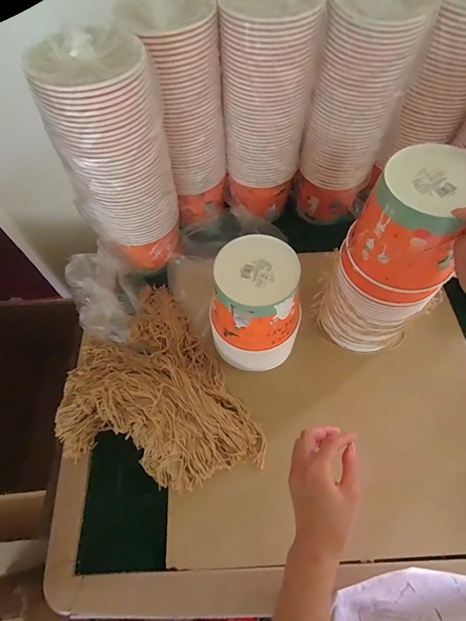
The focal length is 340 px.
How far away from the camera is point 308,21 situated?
1.614 ft

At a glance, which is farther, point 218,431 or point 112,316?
point 112,316

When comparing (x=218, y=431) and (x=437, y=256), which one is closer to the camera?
(x=437, y=256)

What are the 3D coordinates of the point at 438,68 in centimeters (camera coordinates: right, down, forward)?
(34.5, -40.6, 57.1)

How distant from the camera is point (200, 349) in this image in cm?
68.1

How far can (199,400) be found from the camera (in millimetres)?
596

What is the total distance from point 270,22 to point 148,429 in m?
0.648

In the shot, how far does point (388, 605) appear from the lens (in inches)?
13.59

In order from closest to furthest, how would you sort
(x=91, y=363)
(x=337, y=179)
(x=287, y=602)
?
(x=287, y=602) < (x=91, y=363) < (x=337, y=179)

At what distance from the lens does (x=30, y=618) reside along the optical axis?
593 mm

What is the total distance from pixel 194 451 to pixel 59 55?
0.617 m

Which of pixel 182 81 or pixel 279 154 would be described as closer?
pixel 182 81

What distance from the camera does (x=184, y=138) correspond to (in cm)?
63.3

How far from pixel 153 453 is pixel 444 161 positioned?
1.991 ft

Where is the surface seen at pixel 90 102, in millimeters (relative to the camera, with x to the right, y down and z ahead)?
(-187, -275, 448)

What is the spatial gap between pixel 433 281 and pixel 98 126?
0.511 m

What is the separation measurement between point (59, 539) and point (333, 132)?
2.779 ft

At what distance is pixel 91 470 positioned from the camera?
0.602 metres

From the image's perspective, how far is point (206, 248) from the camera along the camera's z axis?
0.838m

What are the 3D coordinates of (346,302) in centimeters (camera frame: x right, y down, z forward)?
(19.6, -1.4, 58.9)

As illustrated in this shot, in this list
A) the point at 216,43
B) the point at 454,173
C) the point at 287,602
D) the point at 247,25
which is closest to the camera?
the point at 287,602

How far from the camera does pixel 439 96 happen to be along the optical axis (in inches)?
23.62

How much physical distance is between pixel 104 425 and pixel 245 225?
0.499 metres
